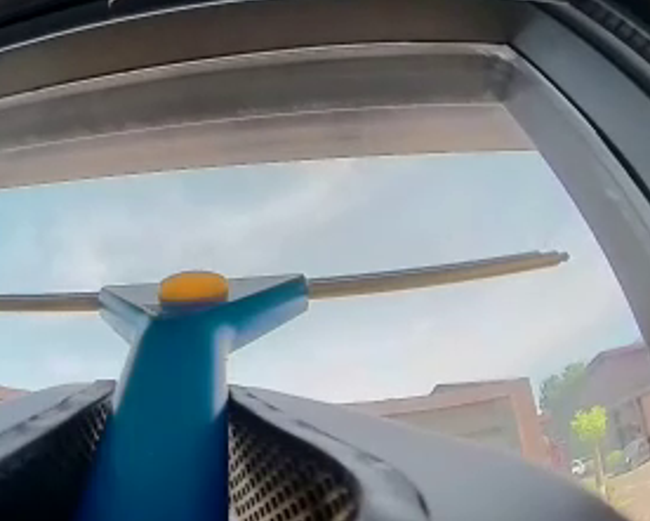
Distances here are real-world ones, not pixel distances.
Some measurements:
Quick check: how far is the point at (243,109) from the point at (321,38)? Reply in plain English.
It's about 106 millimetres.

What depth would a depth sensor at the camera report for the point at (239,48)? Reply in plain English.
I'd estimate 299 millimetres.

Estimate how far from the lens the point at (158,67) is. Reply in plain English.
Looks like 291 millimetres.

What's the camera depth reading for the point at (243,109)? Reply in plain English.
348 millimetres or so.

